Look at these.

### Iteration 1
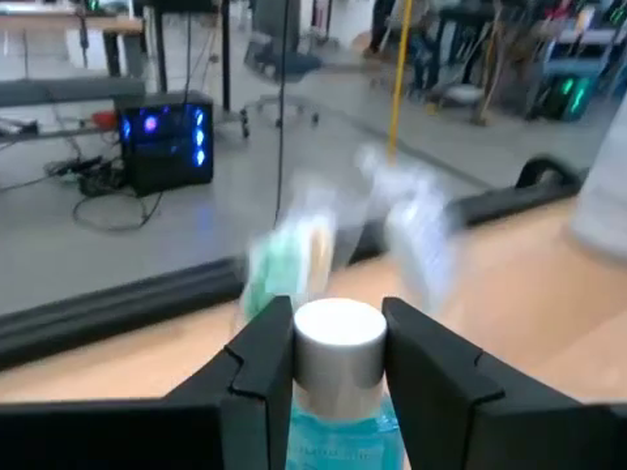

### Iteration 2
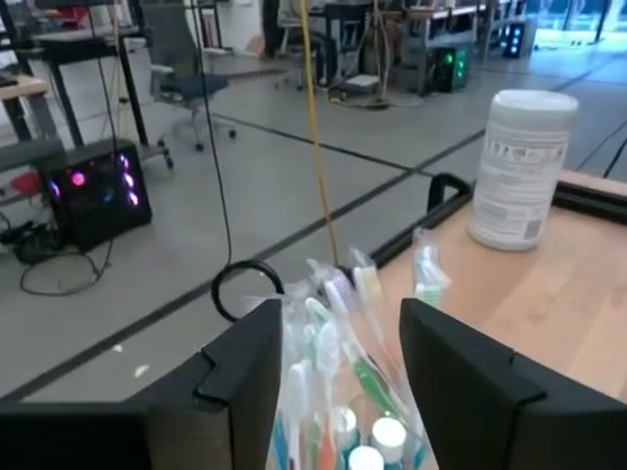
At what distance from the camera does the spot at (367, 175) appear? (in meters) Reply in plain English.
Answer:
Looks like 2.91 metres.
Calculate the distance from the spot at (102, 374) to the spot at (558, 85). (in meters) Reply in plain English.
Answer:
4.87 metres
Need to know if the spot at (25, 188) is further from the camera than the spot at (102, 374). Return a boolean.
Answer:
True
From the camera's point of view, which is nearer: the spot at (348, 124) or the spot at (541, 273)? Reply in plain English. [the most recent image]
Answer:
The spot at (541, 273), it seems.
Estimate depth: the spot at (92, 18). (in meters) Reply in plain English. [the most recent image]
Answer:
About 2.49 metres from the camera.
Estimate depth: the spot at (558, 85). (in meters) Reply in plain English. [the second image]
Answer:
Around 4.44 metres.
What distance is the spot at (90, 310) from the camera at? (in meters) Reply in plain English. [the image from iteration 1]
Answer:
Depth: 0.28 metres.
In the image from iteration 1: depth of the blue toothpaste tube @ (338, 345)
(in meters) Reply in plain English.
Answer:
Around 0.09 metres.
